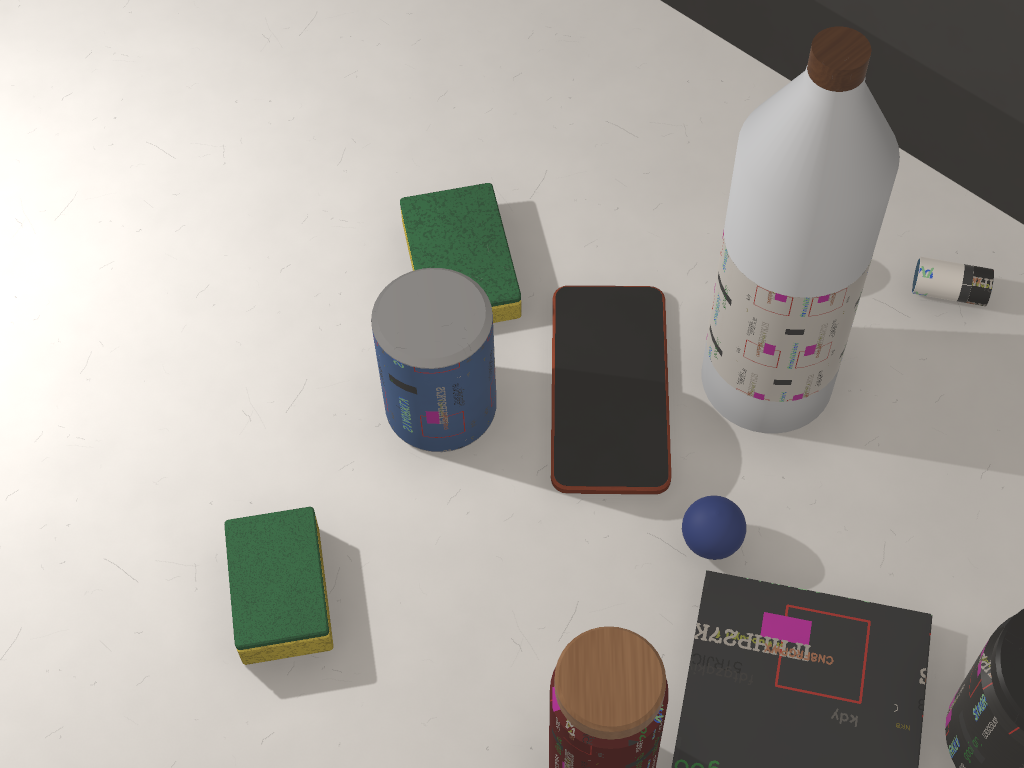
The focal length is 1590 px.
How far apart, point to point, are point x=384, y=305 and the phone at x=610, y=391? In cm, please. Approximately 17.4 cm.
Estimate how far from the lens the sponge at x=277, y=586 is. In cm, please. Depth: 95.6 cm.
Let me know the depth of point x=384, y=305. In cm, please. It's roughly 96.6 cm from the lens.
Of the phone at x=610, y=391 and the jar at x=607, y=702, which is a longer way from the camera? It would be the phone.
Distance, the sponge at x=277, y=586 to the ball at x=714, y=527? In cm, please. I'd say 26.7 cm.
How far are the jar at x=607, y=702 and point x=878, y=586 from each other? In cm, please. Roughly 26.5 cm in a straight line.
